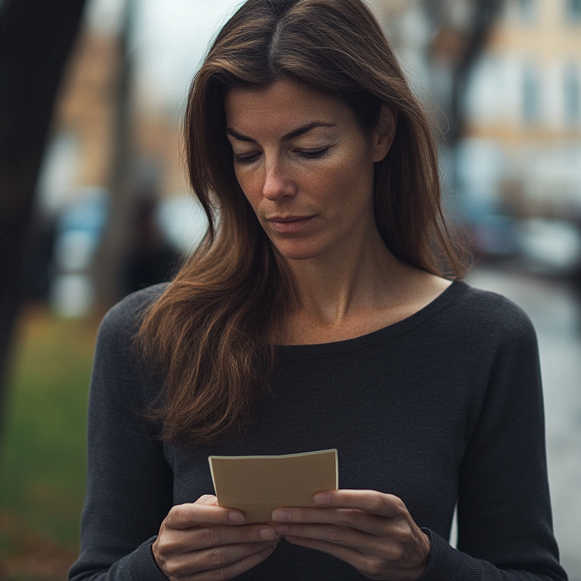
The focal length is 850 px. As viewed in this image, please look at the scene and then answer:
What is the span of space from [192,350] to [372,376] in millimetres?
455

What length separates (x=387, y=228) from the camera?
2.38 meters

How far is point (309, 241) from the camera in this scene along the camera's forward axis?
2027mm

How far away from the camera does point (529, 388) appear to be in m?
2.13

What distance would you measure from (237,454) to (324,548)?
0.39 metres

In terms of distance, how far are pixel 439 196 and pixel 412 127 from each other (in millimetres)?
250

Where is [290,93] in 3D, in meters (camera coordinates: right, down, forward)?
(0.00, -0.45, 1.94)

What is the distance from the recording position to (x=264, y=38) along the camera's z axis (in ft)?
6.52

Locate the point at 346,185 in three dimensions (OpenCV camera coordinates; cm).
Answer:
(13, -25, 203)

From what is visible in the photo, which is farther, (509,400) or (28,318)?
(28,318)

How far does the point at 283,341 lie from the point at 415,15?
12.8 m

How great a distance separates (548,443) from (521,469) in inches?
215

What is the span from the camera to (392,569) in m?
1.77

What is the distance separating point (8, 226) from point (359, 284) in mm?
2046

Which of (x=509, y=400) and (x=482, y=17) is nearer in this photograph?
(x=509, y=400)

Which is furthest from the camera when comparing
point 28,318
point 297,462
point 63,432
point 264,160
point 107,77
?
point 107,77

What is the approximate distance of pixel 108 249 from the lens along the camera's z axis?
1070cm

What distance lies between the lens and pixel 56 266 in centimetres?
1287

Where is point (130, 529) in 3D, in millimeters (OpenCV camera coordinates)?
(-390, 582, 2062)

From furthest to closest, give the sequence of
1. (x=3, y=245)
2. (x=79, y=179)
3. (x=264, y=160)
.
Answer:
(x=79, y=179) > (x=3, y=245) > (x=264, y=160)

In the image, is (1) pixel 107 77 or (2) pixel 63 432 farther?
(1) pixel 107 77

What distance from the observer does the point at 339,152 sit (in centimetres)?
200

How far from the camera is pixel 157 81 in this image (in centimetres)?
2075
